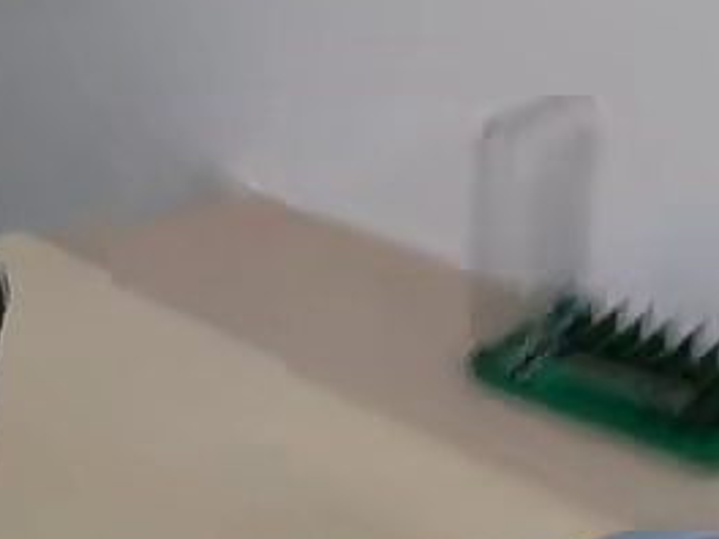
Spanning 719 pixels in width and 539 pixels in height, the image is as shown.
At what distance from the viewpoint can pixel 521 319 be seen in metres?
0.691

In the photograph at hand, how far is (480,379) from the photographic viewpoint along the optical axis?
25.40 inches

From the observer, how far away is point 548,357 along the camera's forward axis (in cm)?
64.7

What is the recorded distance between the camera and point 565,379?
626 mm
